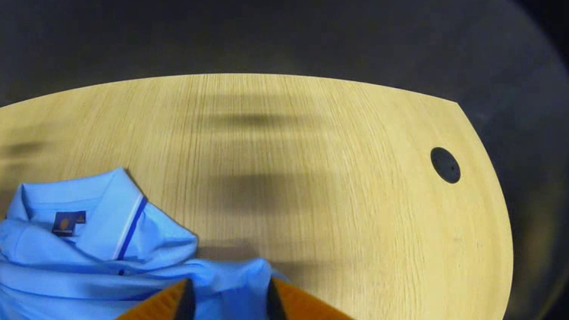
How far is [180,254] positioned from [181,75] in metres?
0.29

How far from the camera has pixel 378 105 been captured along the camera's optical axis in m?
0.36

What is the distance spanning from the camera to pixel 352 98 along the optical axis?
35.1cm

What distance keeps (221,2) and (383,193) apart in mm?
315

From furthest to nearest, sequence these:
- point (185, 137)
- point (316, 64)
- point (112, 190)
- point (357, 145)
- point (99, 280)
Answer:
point (316, 64) > point (357, 145) > point (185, 137) > point (112, 190) > point (99, 280)

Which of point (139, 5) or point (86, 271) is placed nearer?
point (86, 271)

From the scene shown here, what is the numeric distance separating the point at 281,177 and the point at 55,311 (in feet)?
0.88

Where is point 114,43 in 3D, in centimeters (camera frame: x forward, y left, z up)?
(24.5, 22.4, 19.9)

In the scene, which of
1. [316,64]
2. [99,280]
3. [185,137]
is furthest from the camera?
[316,64]

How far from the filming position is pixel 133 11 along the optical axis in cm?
21.1

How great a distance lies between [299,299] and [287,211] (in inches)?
4.69

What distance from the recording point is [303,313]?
91 millimetres

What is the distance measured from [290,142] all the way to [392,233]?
0.16 m

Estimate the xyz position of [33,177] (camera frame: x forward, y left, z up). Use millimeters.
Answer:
(177, 302, -16)

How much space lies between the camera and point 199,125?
0.27 m

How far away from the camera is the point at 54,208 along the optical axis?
0.17m

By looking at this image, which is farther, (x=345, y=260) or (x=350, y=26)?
(x=350, y=26)

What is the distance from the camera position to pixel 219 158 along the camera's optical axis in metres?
0.24

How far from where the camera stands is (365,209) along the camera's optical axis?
238 millimetres

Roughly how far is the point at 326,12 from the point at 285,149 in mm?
215

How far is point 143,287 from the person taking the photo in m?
0.14

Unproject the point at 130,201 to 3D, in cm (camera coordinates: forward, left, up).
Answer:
(18.4, 13.8, -4.2)

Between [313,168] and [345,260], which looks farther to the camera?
[313,168]
